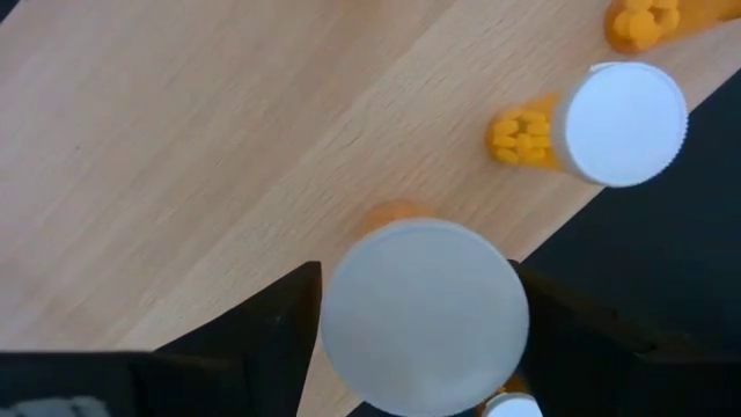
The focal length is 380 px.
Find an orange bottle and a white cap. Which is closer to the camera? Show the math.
Orange bottle: pixel (646, 23), depth ≈ 12.1 cm
White cap: pixel (425, 320), depth ≈ 8.2 cm
Depths: 8.2 < 12.1
Answer: white cap
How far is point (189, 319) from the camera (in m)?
0.15
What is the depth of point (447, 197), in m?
0.14
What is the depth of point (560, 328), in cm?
7.5
